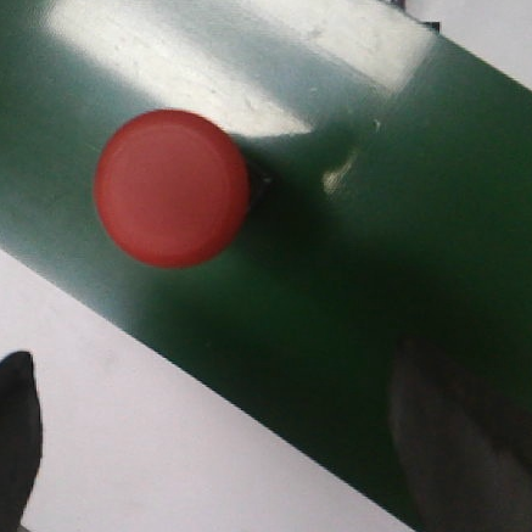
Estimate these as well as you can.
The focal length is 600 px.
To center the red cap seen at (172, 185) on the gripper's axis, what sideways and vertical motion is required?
Go 1.0cm to the left and 3.7cm up.

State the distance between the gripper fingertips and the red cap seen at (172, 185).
The gap is 4.1cm.

